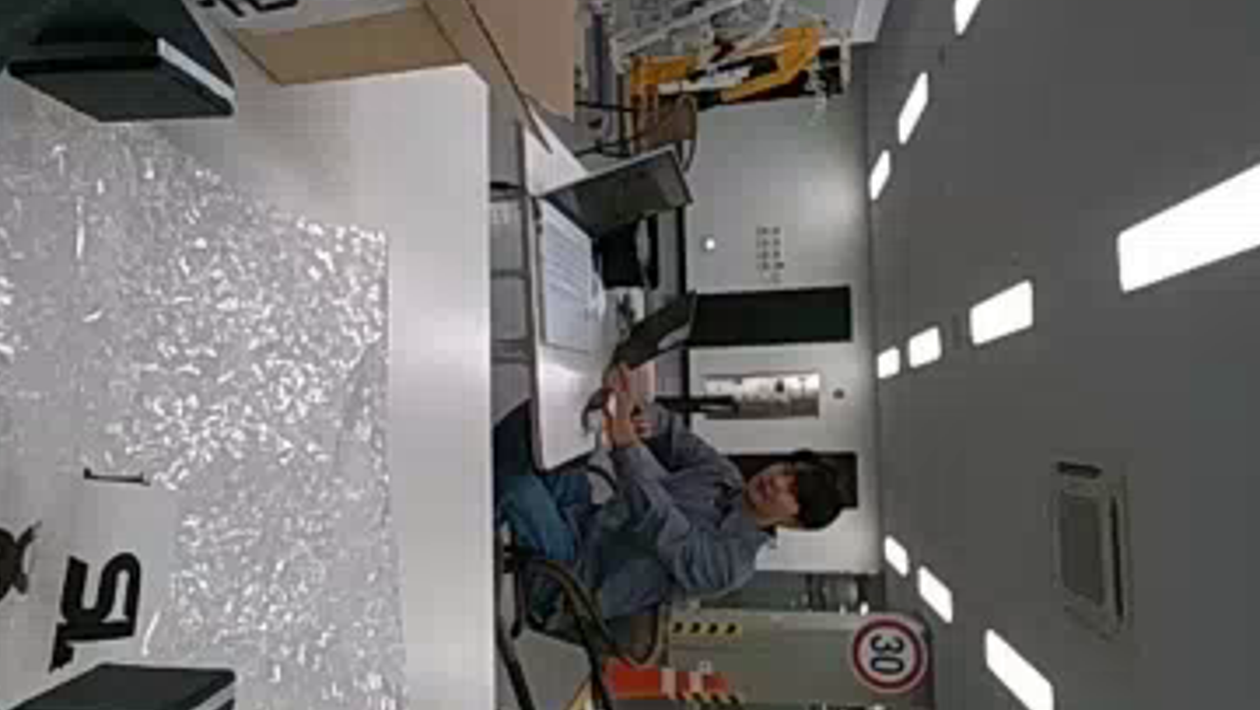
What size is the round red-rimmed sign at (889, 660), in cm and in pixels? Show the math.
True size ≈ 46.7 cm
Edges: (889, 617), (889, 694)
Size in pixels = 694 - 617 = 77 px
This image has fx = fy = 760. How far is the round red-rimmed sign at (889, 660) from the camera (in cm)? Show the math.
Depth = focal length × true size / size in pixels = 760 × 46.7 / 77 = 460.9 cm
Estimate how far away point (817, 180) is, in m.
9.967
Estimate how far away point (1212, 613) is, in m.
2.842
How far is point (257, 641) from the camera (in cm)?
28.5
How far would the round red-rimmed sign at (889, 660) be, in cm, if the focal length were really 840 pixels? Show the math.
Depth = focal length × true size / size in pixels = 840 × 46.7 / 77 = 509.5 cm
